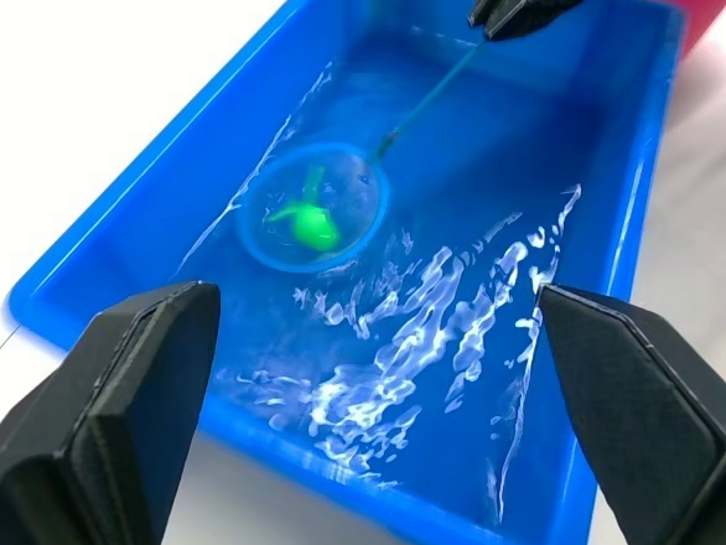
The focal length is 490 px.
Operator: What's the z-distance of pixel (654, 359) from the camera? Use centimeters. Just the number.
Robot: 6.6
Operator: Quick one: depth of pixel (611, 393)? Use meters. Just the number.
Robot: 0.076
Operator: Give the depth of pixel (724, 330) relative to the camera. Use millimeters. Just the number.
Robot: 240
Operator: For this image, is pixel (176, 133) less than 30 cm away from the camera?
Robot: Yes
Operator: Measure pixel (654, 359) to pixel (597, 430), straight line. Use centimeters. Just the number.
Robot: 1.9
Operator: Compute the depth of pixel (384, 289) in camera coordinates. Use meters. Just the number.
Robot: 0.217
